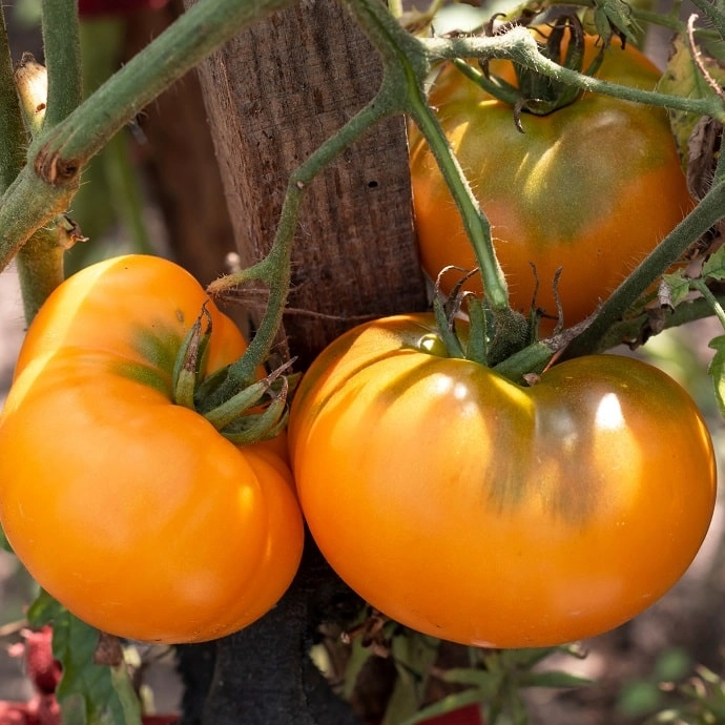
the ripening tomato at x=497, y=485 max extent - 9.3 centimeters
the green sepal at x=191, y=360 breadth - 0.7 centimeters
